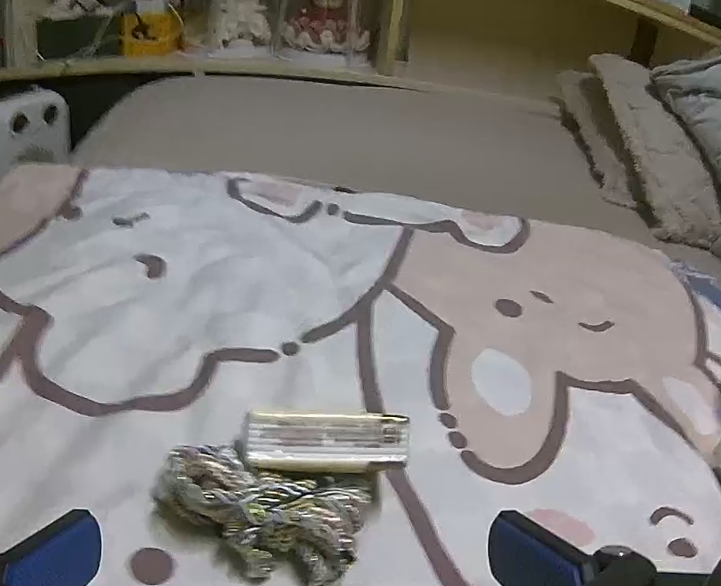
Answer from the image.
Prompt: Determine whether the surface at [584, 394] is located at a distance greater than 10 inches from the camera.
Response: Yes.

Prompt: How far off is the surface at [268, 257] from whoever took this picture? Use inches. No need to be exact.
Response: 18 inches.

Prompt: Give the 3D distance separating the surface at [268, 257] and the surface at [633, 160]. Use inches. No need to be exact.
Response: 25 inches.

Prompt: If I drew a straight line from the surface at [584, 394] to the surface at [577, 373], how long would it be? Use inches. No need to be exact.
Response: 1 inch.

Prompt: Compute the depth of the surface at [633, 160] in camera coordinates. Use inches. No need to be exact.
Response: 33 inches.

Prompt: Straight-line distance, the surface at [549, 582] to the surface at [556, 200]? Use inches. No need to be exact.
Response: 29 inches.

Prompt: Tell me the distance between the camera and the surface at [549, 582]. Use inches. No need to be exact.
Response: 4 inches.

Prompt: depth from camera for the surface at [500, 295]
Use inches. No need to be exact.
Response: 19 inches.

